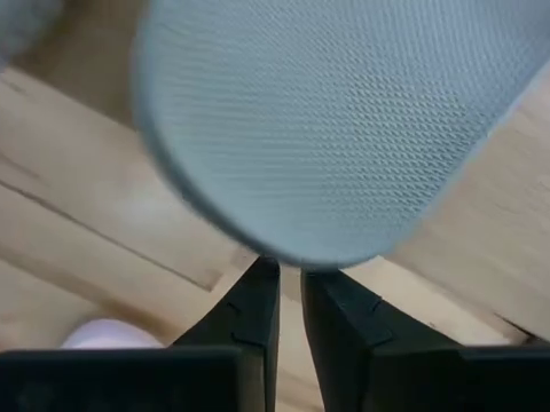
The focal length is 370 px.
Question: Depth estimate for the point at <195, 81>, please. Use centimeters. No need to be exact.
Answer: I'd say 7 centimeters.

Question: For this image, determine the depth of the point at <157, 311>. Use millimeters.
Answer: That's 263 millimeters.

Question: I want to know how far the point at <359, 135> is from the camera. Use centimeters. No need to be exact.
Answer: Its depth is about 8 centimeters.

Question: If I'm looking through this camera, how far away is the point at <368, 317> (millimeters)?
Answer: I'd estimate 68 millimeters.

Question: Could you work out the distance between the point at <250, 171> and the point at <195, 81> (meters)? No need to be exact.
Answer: ~0.02 meters

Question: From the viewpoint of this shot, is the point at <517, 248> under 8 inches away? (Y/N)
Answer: Y

